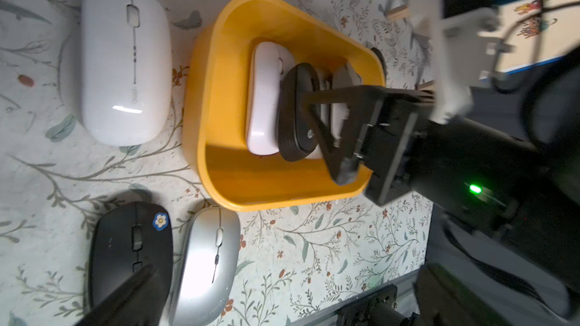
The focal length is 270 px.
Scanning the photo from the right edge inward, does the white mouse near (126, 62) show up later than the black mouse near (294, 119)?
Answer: yes
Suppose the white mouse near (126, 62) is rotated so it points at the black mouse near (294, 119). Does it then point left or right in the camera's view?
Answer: right
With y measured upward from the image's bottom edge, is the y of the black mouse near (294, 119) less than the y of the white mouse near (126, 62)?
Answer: yes
